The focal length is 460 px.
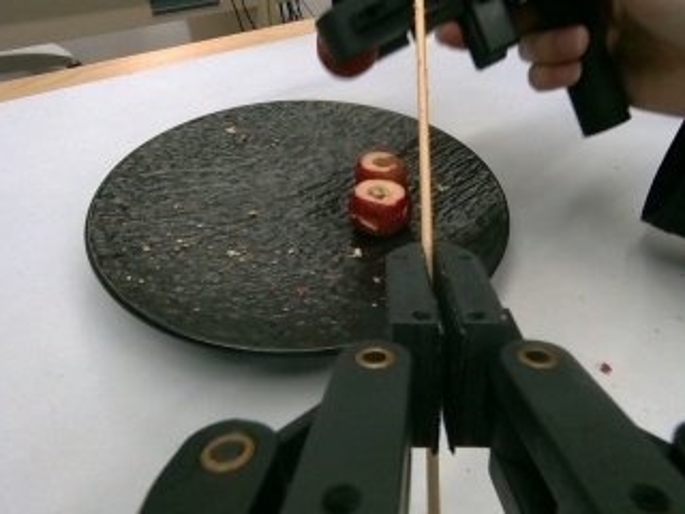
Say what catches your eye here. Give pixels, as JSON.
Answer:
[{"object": "thin wooden skewer", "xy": [420, 129]}]

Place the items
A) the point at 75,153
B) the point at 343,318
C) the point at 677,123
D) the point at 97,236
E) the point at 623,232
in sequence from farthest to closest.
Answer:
1. the point at 677,123
2. the point at 75,153
3. the point at 623,232
4. the point at 97,236
5. the point at 343,318

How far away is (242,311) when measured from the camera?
0.193m

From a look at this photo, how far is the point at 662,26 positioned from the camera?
0.659 ft

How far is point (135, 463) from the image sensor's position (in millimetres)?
164

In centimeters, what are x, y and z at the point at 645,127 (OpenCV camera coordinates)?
(24.6, -10.5, 35.6)

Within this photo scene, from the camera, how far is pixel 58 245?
0.804ft

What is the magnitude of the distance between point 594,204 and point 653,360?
0.117m

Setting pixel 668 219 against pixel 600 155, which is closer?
pixel 668 219

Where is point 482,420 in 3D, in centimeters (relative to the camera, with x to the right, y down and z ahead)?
(2.4, 2.8, 7.7)

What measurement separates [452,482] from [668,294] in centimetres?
15.4

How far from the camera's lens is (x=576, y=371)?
6.4 centimetres

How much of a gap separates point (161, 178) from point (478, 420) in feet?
0.746

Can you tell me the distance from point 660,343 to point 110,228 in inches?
10.12

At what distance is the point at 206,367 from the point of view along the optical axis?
7.55 inches

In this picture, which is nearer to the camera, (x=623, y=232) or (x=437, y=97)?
(x=623, y=232)

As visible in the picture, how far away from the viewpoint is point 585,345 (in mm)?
198

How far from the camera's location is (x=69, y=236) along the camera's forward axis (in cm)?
25.0
